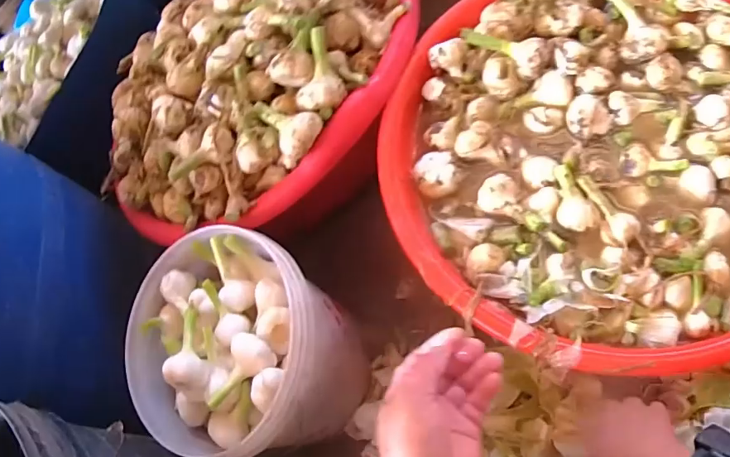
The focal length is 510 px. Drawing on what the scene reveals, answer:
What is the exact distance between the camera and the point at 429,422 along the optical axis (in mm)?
288

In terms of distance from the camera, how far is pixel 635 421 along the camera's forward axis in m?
0.364

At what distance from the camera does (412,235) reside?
1.814ft

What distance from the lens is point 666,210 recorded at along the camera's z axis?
0.491 m

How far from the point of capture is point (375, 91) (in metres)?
0.628

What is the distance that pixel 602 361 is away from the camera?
421 millimetres

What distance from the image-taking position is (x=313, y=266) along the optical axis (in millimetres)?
810

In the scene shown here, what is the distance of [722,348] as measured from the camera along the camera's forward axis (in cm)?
38.0
